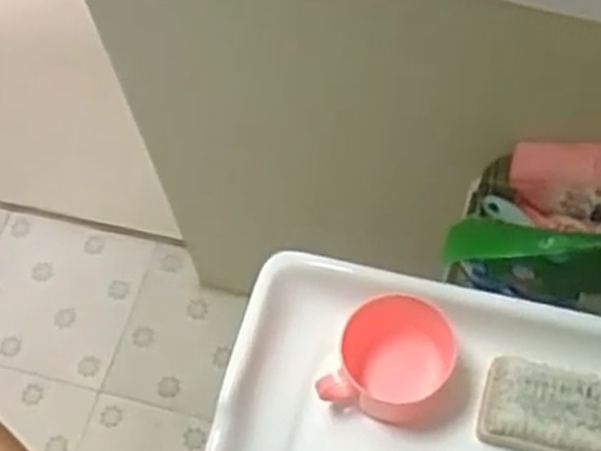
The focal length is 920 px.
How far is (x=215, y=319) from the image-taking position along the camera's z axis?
1.580 metres

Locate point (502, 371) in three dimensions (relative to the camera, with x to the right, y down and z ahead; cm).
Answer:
(14.1, 10.3, 63.4)

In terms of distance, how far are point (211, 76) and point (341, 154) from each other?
18.0 cm

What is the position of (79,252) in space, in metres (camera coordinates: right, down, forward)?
(-0.404, 0.051, 1.676)

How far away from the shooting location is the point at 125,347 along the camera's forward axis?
61.71 inches

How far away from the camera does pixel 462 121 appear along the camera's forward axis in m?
1.011

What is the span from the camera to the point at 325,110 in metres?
1.053

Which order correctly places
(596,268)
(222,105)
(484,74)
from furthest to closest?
(222,105) → (484,74) → (596,268)

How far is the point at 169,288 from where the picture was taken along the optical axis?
1.625 meters

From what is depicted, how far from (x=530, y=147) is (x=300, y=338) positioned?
439 millimetres

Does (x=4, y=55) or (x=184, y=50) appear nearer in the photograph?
(x=184, y=50)

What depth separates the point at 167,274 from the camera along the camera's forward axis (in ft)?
5.379

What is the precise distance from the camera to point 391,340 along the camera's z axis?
0.632 meters

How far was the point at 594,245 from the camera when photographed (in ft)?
2.208

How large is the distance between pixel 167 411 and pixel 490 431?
0.976 meters

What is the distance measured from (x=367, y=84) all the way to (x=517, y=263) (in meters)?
0.319

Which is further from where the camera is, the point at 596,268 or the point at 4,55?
the point at 4,55

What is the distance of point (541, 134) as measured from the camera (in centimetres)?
99.3

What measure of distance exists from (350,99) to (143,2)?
0.242 metres

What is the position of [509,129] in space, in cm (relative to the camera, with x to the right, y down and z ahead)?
(22.5, -10.2, 100.3)

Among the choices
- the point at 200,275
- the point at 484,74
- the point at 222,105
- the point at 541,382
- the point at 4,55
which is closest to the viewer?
the point at 541,382

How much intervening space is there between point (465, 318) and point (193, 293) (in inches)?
39.19
